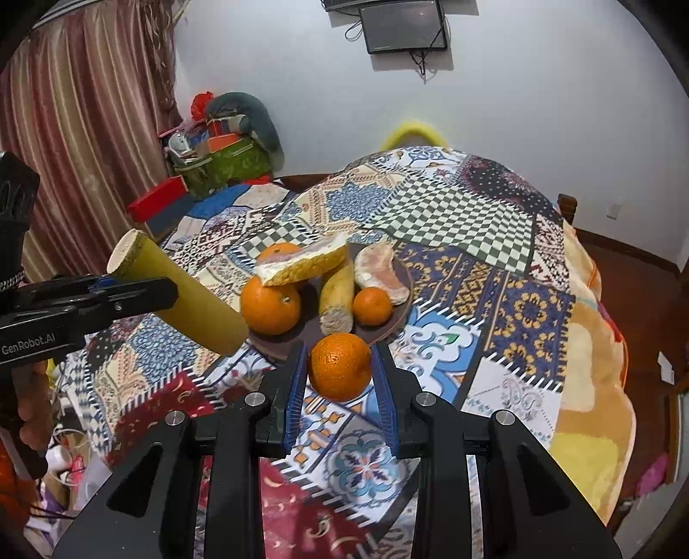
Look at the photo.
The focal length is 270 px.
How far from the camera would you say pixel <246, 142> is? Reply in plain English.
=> From the lens, pixel <246, 142> is about 148.8 centimetres away.
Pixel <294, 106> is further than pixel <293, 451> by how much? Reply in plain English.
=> The depth of pixel <294, 106> exceeds that of pixel <293, 451> by 118.6 centimetres.
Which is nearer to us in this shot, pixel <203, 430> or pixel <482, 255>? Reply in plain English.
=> Of pixel <482, 255> and pixel <203, 430>, the one nearer the lens is pixel <203, 430>.
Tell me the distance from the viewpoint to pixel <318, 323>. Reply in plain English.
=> The distance between the lens and pixel <318, 323> is 27.7 centimetres.
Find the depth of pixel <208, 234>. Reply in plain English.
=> From where the picture was taken, pixel <208, 234> is about 47.0 centimetres away.
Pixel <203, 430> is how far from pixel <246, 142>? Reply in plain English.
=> The distance of pixel <246, 142> from pixel <203, 430> is about 180.9 centimetres.
